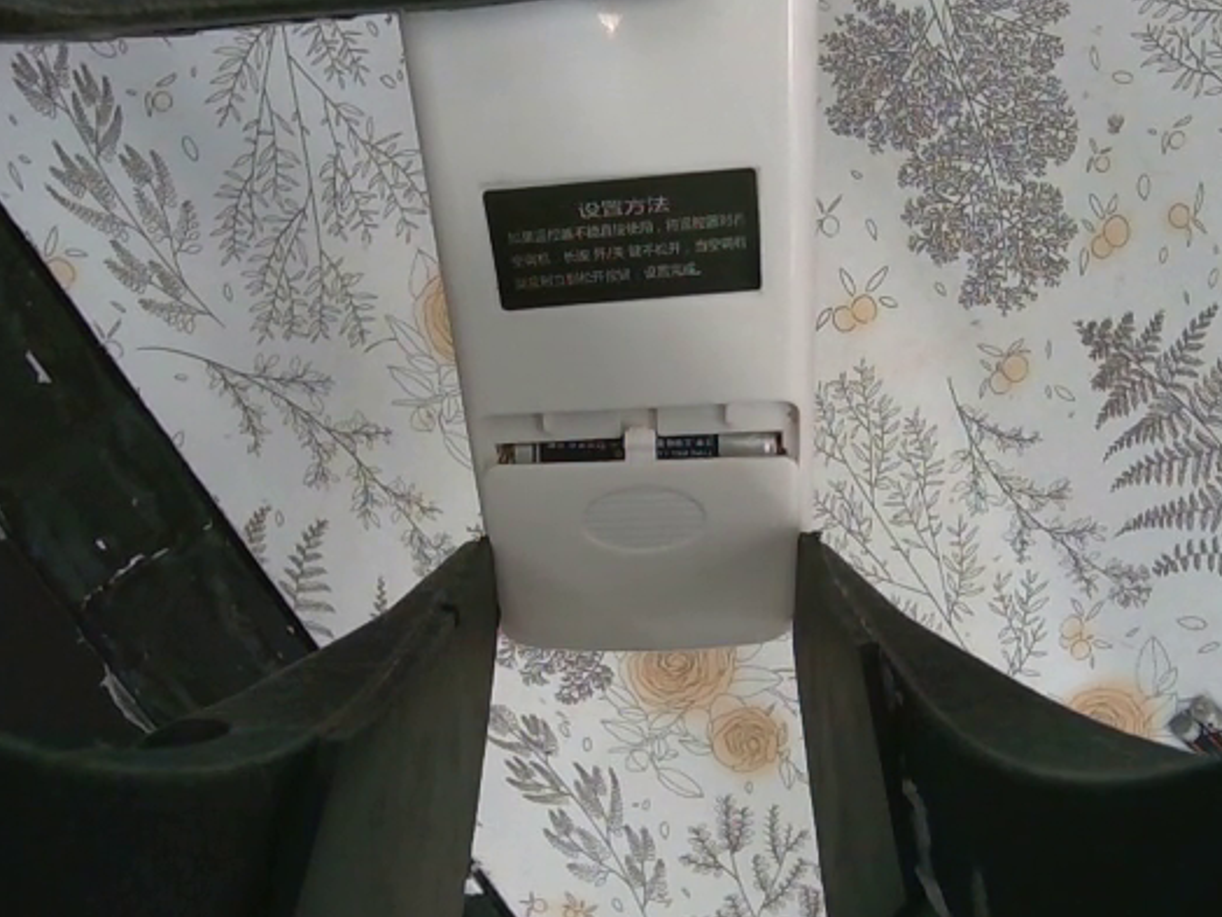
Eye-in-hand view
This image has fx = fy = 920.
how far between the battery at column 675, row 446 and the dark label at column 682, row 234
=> 33 millimeters or so.
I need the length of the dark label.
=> It's 36 millimeters long.
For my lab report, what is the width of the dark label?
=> About 16 millimeters across.
